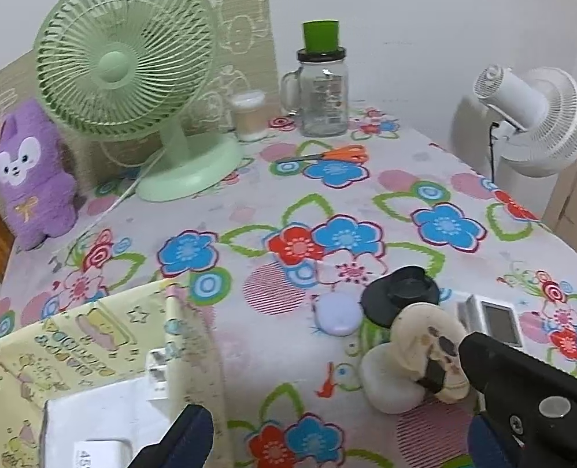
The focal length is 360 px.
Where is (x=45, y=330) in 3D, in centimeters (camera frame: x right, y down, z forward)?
(-17.9, 5.7, 20.8)

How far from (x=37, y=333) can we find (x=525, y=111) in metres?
0.85

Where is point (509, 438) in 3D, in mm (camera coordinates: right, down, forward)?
(50, 44, 59)

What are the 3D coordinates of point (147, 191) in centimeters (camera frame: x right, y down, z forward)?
(-20.4, -6.8, 48.8)

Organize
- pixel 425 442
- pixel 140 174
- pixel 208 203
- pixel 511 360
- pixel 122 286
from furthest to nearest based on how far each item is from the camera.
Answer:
1. pixel 140 174
2. pixel 208 203
3. pixel 122 286
4. pixel 425 442
5. pixel 511 360

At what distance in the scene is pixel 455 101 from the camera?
30.39 inches

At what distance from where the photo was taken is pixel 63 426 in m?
0.23

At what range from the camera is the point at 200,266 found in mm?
365

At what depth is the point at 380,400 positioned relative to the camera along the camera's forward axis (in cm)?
21.7

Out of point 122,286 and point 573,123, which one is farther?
point 573,123

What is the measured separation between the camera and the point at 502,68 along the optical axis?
579mm

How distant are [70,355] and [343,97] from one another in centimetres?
47.7

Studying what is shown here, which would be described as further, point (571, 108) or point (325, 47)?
point (571, 108)

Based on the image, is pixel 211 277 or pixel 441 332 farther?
pixel 211 277

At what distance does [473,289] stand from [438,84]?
62.2cm

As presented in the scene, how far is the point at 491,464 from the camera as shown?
6.0 centimetres

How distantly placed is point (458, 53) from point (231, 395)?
826mm

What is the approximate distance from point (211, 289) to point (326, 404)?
0.16m

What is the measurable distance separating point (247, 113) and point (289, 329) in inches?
15.04

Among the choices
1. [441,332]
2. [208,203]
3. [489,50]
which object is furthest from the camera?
[489,50]

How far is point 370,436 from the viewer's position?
21.0 cm

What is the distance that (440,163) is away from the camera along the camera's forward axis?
18.30 inches

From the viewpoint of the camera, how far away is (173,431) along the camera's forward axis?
0.09 metres
